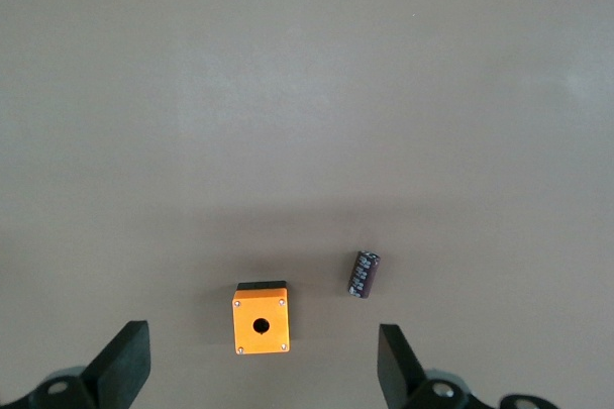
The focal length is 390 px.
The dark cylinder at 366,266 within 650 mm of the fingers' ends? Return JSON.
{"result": true}
